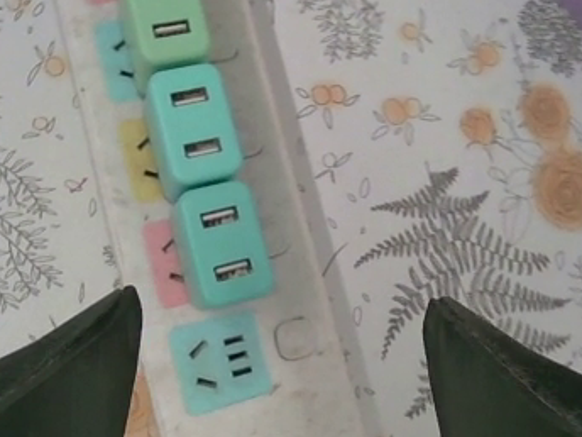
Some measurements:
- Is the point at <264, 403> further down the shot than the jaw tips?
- Yes.
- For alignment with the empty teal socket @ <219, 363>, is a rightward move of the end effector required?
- No.
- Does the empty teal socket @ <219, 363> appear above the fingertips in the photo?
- No.
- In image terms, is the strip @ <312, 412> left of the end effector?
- No.
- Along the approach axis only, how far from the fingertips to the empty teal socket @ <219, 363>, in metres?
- Around 0.044 metres to go.
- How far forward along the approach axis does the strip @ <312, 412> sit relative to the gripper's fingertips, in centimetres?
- Roughly 3.2 centimetres ahead of the tips.
